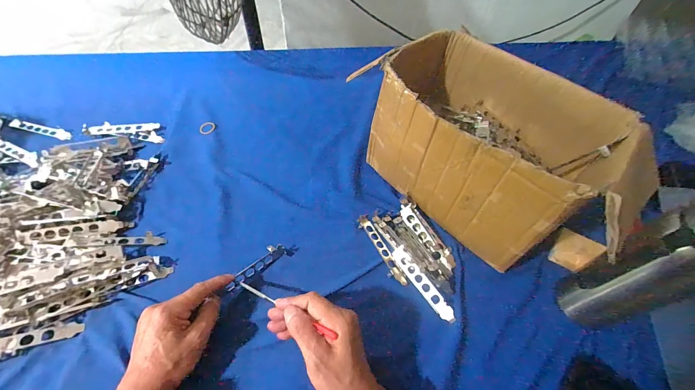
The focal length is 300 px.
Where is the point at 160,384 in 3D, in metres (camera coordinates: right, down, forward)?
(-0.187, 0.190, 0.301)

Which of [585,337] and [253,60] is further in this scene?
[253,60]

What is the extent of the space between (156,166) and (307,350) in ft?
1.446

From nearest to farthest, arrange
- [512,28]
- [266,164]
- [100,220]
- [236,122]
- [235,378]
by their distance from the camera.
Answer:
1. [235,378]
2. [100,220]
3. [266,164]
4. [236,122]
5. [512,28]

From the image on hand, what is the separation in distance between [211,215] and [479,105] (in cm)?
48.6

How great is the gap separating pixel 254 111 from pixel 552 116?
0.555 meters

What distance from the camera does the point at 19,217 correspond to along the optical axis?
0.426 metres

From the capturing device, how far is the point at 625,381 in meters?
0.351

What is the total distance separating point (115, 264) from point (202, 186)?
17.2cm

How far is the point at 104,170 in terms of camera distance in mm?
499

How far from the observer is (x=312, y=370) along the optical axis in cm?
28.8

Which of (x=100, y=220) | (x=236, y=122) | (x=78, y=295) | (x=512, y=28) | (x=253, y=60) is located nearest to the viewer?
(x=78, y=295)

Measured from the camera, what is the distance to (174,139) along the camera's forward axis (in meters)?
0.584

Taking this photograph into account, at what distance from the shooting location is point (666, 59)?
724 millimetres

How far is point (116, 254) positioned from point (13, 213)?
0.161m

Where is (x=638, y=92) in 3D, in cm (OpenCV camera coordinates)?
(72.0, -25.3, 74.5)

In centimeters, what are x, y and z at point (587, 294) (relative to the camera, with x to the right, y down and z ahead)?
(30.7, 12.7, 38.6)

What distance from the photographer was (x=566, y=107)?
432mm

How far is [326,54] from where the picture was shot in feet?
2.489

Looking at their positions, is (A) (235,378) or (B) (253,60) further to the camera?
(B) (253,60)

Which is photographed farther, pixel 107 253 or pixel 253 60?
pixel 253 60

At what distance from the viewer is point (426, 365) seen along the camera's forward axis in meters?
0.373

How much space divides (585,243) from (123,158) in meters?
0.765
